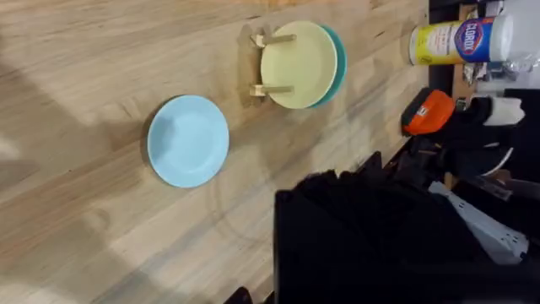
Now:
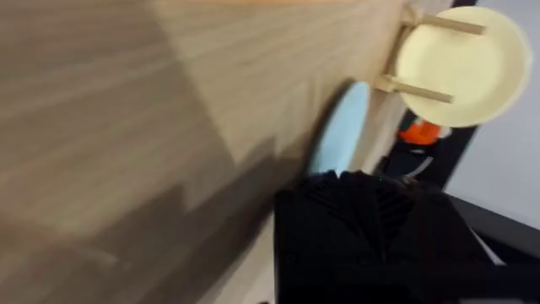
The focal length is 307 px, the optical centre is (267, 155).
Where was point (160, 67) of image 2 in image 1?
out of view
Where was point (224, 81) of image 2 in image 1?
[33, 113]
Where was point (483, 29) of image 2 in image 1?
[293, 36]
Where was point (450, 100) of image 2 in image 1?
[292, 90]
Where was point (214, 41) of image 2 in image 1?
[18, 101]
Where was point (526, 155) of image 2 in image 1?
out of view
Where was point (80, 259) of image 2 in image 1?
out of view
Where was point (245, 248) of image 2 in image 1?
[106, 193]
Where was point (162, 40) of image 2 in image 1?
out of view
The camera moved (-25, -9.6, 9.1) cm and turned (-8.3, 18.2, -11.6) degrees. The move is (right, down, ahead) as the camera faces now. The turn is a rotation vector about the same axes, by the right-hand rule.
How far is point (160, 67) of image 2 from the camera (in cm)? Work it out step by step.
Same point in image 1: out of view, so can't triangulate
Estimated depth ≈ 7.0 cm
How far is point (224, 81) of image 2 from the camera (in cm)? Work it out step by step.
Same point in image 1: (33, 113)
Lens distortion: small
Corrected for the turn = (33, 113) rotated by (8.3, -18.2, 11.6) degrees = (-174, -43)
Shift in x = -174 − 224 = -398 px
Pixels from centre = -174 − 267 = -441 px
Depth = (focal length × move right − pixels from centre × move ahead) / shift = (307 × (-25) − (-441) × 9.1) / (-398) = (-7675 − (-4013.1)) / (-398) = -3661.9 / (-398) = 9.2 cm
